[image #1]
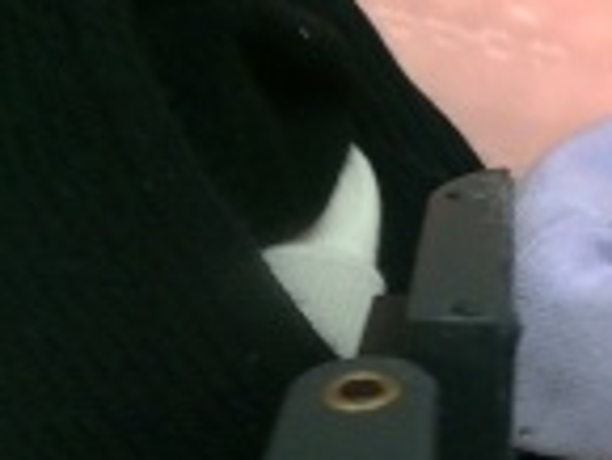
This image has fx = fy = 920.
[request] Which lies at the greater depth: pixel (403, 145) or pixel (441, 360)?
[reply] Pixel (403, 145).
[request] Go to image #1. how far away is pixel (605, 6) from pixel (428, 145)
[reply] 55 mm.
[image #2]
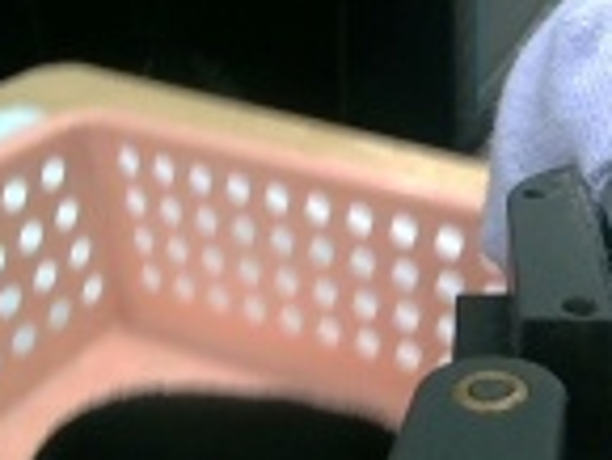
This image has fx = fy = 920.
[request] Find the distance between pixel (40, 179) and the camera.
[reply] 323 mm.
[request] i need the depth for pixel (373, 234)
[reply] 281 mm.
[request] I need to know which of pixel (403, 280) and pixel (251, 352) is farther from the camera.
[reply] Pixel (251, 352).
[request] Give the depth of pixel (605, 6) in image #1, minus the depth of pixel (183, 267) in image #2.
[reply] -149 mm.
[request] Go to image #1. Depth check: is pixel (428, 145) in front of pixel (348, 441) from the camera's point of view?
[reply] No.
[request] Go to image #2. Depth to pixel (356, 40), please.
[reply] 1465 mm.
